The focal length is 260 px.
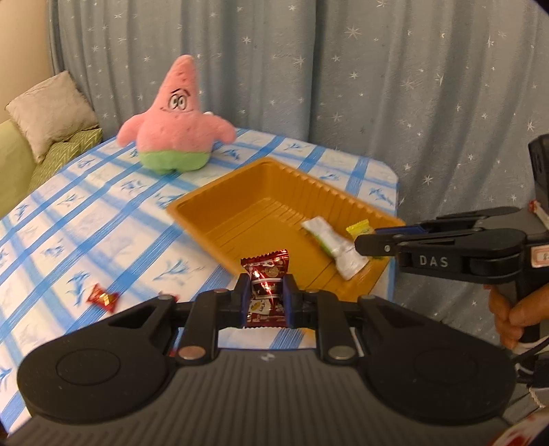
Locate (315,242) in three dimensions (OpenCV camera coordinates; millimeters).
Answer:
(74, 40, 390)

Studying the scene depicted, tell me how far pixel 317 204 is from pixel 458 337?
0.362 meters

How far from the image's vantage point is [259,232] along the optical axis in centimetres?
40.5

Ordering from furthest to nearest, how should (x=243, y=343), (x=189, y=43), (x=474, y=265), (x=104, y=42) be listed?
(x=104, y=42) → (x=189, y=43) → (x=243, y=343) → (x=474, y=265)

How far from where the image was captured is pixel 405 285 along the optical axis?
916 millimetres

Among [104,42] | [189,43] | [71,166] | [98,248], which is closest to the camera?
[98,248]

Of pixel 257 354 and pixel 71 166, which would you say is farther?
pixel 71 166

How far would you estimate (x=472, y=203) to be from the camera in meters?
0.604

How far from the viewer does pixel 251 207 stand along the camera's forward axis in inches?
17.67

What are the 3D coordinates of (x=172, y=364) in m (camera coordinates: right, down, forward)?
(-0.024, 0.038, 0.055)

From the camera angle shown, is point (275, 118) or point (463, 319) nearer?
point (275, 118)

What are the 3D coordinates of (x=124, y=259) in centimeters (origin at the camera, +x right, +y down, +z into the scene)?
(-22.2, 6.7, 35.1)

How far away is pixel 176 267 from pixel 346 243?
24.7 cm

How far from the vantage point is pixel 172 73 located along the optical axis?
0.436 metres

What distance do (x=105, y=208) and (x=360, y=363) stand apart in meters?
0.519

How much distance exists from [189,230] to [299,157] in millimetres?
383

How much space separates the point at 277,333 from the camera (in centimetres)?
28.1

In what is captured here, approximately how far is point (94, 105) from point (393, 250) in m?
1.478

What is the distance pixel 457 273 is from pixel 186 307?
0.447 ft

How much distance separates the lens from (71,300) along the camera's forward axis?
0.281 metres

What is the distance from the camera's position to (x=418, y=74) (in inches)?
18.89

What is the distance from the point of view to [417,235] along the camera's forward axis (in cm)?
15.8
